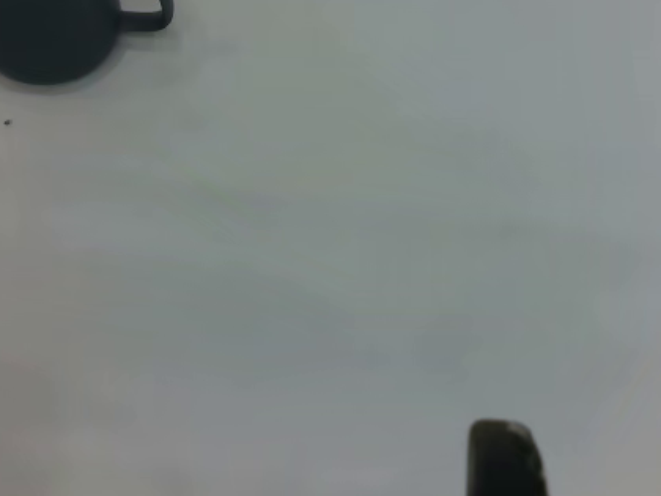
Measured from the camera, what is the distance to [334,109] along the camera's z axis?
0.603m

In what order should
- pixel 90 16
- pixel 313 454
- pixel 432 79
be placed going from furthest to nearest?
pixel 432 79, pixel 90 16, pixel 313 454

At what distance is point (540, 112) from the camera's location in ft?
1.985

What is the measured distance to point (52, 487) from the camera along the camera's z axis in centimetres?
48.1

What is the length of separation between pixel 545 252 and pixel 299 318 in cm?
14.8

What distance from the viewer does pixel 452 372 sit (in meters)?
0.515

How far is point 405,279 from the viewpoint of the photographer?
0.543 metres

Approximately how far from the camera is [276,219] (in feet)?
1.843

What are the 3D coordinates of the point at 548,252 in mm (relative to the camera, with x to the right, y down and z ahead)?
(126, 3, 553)

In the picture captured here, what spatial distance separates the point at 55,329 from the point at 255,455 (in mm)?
131

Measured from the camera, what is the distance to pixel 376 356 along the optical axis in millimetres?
519

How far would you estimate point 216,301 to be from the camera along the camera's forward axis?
0.534 m

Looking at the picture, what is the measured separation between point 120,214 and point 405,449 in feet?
0.700

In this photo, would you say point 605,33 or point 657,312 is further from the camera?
point 605,33

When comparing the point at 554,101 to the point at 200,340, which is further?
the point at 554,101

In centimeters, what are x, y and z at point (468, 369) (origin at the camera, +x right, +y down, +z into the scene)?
(7.4, 6.5, 51.6)

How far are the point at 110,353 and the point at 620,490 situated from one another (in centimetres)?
27.3

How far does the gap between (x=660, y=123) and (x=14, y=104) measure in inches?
15.91

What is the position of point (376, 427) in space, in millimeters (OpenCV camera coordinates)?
(24, 93, 499)

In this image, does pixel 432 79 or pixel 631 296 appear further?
pixel 432 79

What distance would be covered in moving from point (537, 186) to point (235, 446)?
0.237 metres

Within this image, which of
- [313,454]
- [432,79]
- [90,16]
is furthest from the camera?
[432,79]

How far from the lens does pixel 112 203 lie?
0.565 m
